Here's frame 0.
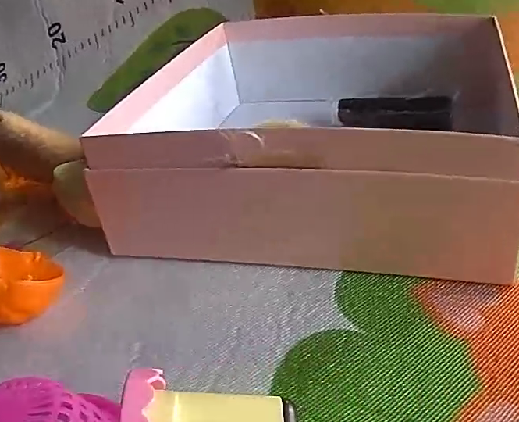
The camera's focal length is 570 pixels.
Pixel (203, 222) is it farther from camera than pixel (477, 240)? Yes.
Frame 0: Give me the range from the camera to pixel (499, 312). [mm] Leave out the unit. 215
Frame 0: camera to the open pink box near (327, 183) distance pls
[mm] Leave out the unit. 228
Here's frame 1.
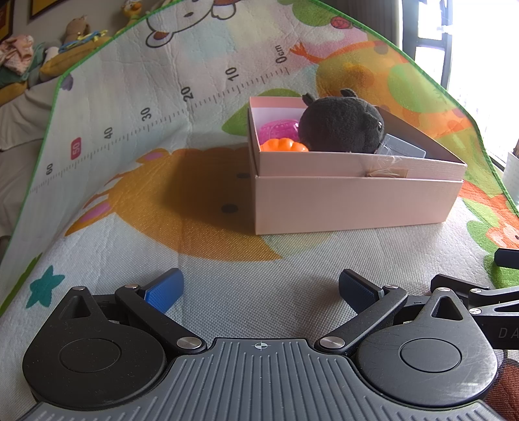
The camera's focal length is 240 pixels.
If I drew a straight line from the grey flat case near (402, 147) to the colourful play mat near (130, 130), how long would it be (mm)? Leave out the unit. 483
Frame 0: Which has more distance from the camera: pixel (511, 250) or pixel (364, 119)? pixel (364, 119)
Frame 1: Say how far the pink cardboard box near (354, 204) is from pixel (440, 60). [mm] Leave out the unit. 3023
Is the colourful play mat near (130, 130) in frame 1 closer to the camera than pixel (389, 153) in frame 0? No.
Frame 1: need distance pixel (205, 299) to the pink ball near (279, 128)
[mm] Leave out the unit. 213
